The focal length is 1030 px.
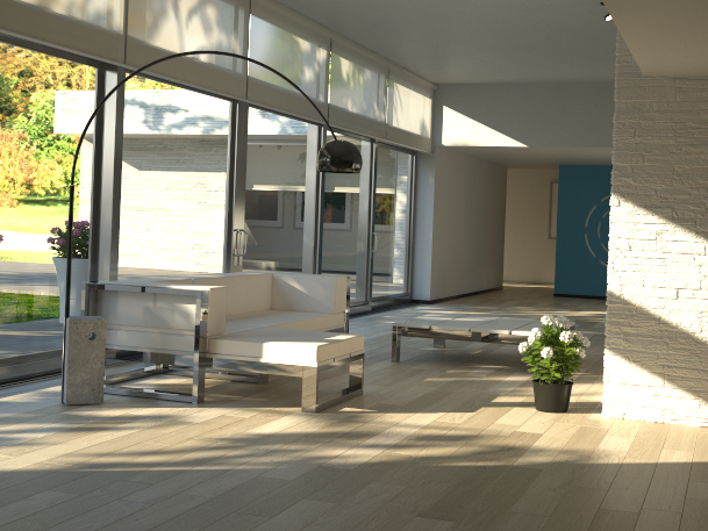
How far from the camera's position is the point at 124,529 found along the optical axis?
11.4 ft

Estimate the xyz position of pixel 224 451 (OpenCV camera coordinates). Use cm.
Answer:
(-58, 84, 470)

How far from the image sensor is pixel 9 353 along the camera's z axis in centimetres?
638

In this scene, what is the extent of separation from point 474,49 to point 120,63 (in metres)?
5.31

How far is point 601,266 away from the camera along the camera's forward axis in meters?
16.8

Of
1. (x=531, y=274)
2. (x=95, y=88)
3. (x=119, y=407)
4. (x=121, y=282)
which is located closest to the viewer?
(x=119, y=407)

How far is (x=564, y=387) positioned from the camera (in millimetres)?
5985

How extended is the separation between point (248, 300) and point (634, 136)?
10.2ft

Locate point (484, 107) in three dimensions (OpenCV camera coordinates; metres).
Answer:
(1.77, -2.15, 13.95)

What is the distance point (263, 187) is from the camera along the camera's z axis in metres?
9.41

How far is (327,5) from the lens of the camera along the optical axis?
935 cm

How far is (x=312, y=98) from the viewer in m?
10.2

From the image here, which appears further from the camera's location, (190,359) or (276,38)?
(276,38)

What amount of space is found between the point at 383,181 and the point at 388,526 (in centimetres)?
970

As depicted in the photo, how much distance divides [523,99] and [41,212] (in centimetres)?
857

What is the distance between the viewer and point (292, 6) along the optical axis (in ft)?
31.0

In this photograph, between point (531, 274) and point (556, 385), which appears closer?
point (556, 385)

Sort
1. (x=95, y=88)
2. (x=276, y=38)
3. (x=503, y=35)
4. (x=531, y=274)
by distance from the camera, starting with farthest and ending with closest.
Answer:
(x=531, y=274)
(x=503, y=35)
(x=276, y=38)
(x=95, y=88)

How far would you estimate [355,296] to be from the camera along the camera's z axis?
476 inches

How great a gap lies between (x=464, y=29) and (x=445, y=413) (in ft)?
17.8

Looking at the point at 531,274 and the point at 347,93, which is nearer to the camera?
the point at 347,93

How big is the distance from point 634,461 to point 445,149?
1023 cm

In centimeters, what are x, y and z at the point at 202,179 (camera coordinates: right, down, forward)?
(-122, -70, 834)
